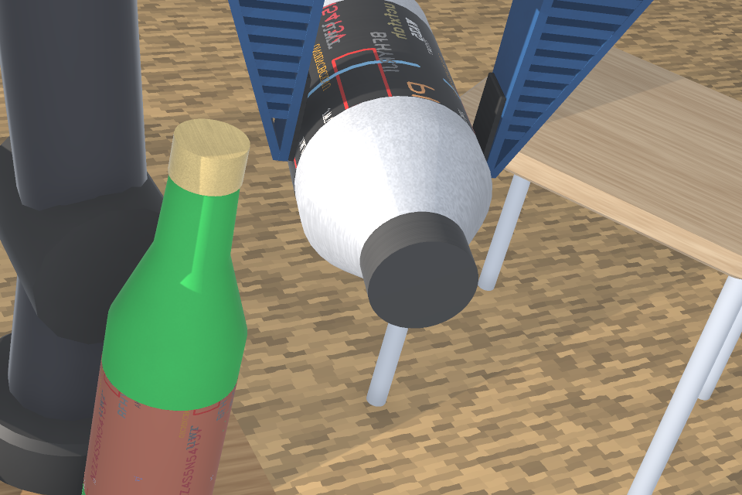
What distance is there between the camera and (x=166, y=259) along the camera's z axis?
53.7 cm

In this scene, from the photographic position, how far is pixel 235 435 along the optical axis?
724 mm

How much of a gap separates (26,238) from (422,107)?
27.4 centimetres

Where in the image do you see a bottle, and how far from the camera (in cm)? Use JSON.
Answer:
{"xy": [175, 332], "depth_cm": 54.3}

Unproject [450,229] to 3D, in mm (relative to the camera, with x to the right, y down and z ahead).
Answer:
(21, -5, 353)

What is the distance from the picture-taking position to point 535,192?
96.81 inches

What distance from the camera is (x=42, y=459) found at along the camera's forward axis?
25.22 inches

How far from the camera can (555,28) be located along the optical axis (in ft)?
1.218

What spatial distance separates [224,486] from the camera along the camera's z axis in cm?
69.1

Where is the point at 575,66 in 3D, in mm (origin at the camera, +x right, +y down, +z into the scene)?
(59, -52, 381)

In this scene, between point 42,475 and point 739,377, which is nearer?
point 42,475

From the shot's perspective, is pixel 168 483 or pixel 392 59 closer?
pixel 392 59

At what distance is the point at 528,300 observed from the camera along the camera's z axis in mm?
2164

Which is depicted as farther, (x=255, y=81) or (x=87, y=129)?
(x=87, y=129)

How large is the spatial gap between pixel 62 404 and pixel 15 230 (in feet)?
0.324

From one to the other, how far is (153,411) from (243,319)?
0.054 meters

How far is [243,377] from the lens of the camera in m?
1.849

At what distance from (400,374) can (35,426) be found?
4.285 ft
